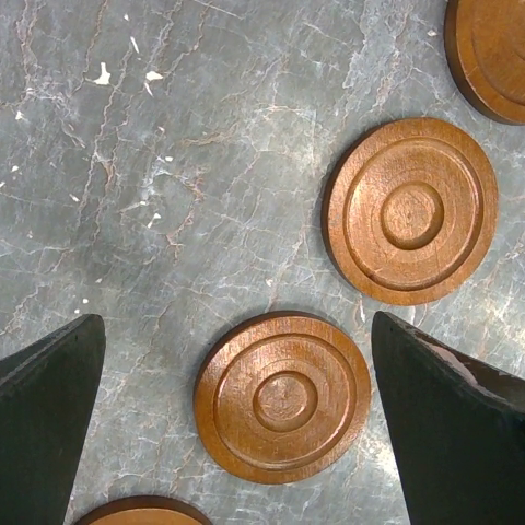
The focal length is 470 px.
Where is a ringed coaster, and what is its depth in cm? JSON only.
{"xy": [409, 207], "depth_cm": 27.8}
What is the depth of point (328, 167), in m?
0.270
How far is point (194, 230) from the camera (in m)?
0.263
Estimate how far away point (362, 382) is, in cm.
29.1
